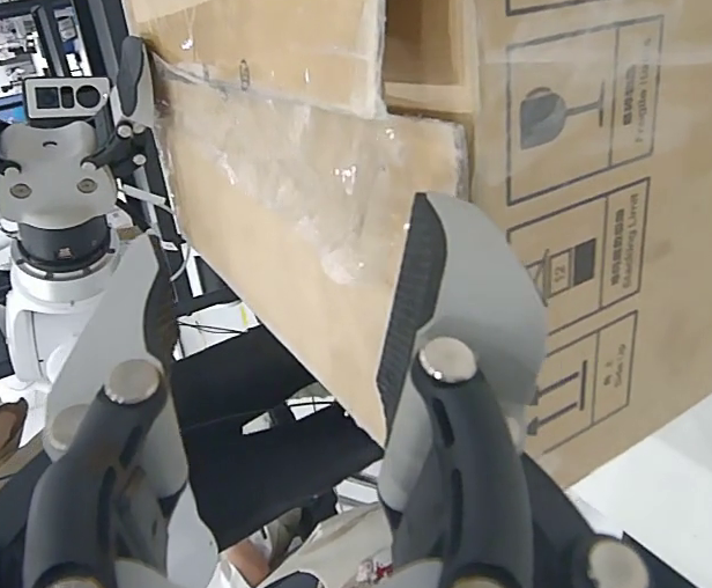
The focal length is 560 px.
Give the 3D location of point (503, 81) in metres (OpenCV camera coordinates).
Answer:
(0.028, -0.040, 0.106)

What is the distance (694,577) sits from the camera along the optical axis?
326 millimetres

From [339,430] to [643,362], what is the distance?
1.03 m

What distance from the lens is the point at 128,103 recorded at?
0.32 meters

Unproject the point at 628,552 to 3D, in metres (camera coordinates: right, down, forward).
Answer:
(0.031, 0.030, 0.072)

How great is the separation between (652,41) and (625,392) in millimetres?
100

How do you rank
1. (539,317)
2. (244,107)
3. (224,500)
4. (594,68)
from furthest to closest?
(224,500) → (244,107) → (594,68) → (539,317)

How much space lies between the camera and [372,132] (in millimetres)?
131

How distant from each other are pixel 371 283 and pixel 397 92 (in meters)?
0.06

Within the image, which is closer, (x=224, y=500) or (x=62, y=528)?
(x=62, y=528)

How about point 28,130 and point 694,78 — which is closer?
point 694,78

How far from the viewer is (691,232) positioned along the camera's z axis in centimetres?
16.1

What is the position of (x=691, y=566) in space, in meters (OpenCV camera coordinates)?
(0.175, 0.142, 0.326)

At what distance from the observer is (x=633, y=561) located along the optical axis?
7.2 centimetres

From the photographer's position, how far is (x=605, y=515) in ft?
1.23

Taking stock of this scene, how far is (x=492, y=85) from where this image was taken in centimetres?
10.5

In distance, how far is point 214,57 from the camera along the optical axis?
0.21 m

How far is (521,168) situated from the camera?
0.387ft

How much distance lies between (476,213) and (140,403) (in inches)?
2.54

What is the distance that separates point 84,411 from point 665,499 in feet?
1.07

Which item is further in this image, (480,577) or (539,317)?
(539,317)

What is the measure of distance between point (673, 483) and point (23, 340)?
0.42 metres

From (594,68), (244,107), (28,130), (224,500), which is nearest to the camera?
(594,68)
